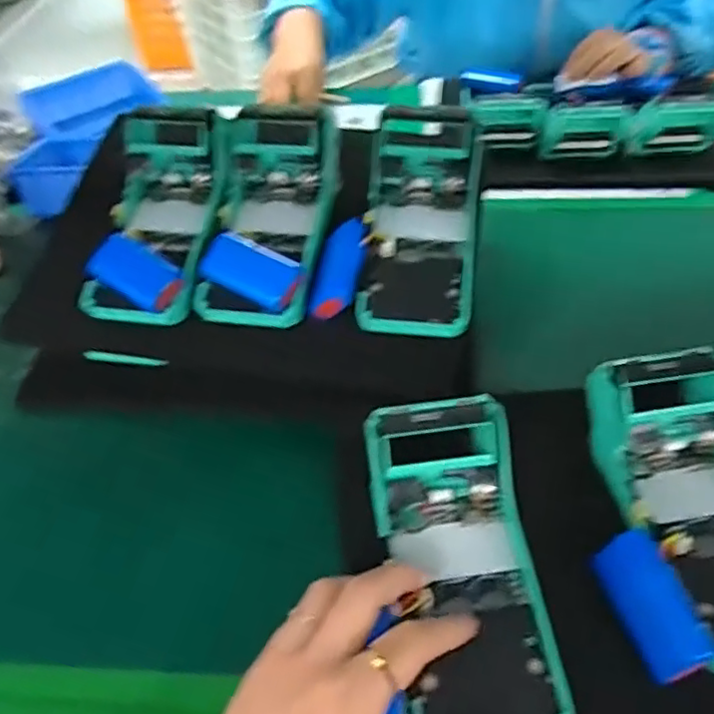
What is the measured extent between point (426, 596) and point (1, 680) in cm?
23.7

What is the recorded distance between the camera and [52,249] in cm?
49.8

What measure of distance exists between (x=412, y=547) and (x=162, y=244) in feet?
0.969

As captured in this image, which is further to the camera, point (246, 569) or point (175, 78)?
point (175, 78)

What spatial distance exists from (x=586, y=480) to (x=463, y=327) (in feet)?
0.408

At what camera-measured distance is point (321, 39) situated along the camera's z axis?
82.3cm

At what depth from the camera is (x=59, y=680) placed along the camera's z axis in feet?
1.155

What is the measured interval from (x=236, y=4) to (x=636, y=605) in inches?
80.22

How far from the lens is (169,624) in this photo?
0.463m

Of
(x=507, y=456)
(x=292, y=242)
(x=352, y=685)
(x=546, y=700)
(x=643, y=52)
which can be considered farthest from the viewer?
(x=643, y=52)

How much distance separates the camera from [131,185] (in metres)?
0.494

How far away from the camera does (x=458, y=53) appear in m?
0.862

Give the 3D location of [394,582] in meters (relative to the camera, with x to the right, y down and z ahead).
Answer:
(0.019, 0.115, 0.322)

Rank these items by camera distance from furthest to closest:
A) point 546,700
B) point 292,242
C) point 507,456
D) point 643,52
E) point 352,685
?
point 643,52 → point 292,242 → point 507,456 → point 546,700 → point 352,685

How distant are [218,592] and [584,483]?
0.296 metres

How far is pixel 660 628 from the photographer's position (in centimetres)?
31.6

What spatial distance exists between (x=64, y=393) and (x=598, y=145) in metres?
0.580

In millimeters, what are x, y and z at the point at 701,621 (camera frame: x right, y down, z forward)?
(171, 132, 315)

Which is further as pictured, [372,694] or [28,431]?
[28,431]

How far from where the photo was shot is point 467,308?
0.425 m

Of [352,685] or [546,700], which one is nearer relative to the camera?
[352,685]

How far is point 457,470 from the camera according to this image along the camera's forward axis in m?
0.357

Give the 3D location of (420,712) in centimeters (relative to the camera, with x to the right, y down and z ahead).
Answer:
(3.0, 16.7, 29.7)
